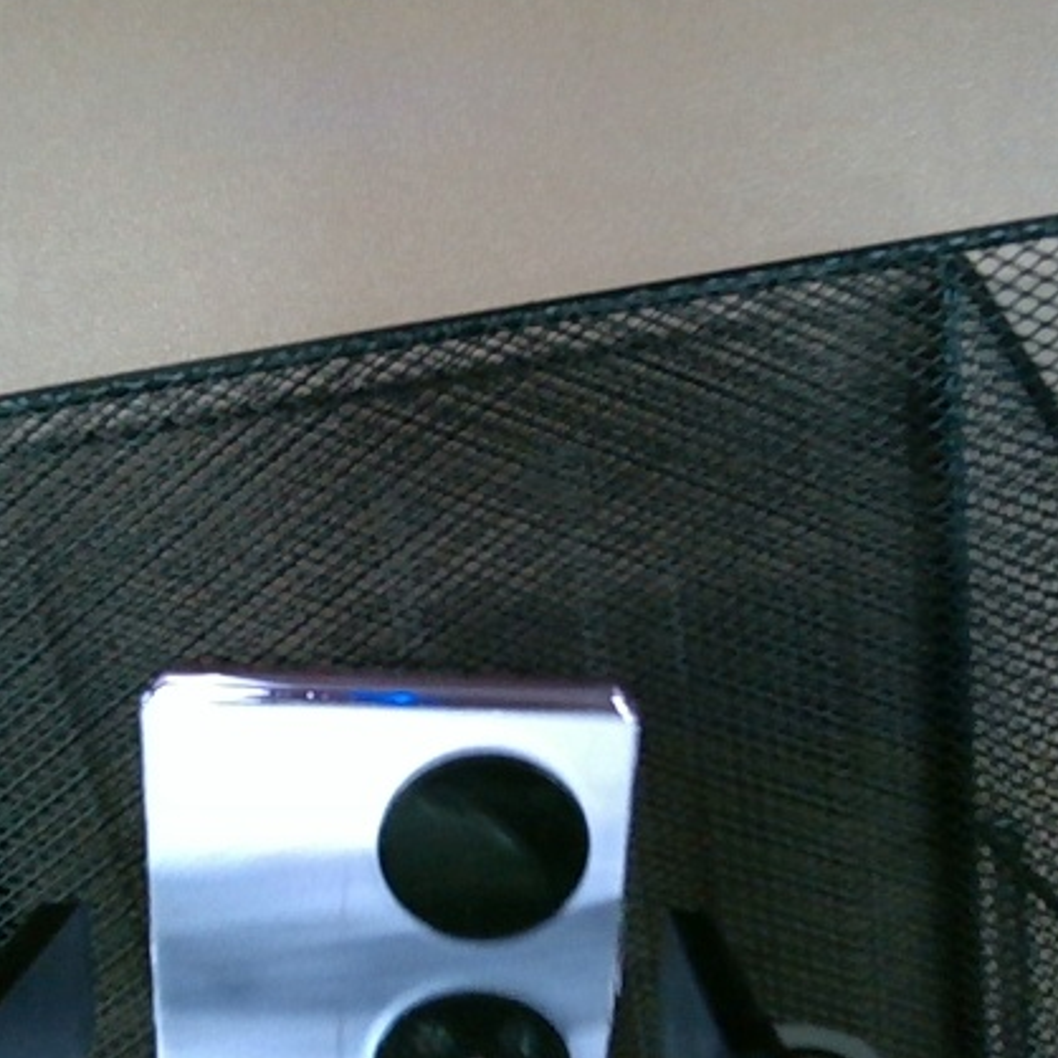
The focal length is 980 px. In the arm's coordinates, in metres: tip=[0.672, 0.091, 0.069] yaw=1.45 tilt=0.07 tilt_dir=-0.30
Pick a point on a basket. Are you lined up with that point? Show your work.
Basket: at (889, 517)
Going straight down, the gripper lands at: (384, 935)
Error right in the picture ≈ 0.113 m
Error up in the picture ≈ 0.060 m
Picture right, in the arm's axes = (cos(yaw), sin(yaw)) = (cos(1.45), sin(1.45)) = (0.121, 0.993)
Picture up, in the arm's axes = (-sin(yaw), cos(yaw)) = (-0.993, 0.121)
Move = error right * picture right + error up * picture up = 0.113 * (0.121, 0.993) + 0.060 * (-0.993, 0.121) = (-0.046, 0.119) m
Target = tip + move = (0.672, 0.091) + (-0.046, 0.119) = (0.626, 0.210) m
Length of the move = sqrt((-0.046)^2 + 0.119^2) = 0.128 m
Lined up (within 0.02 m)? 0.128 >= 0.02, so no
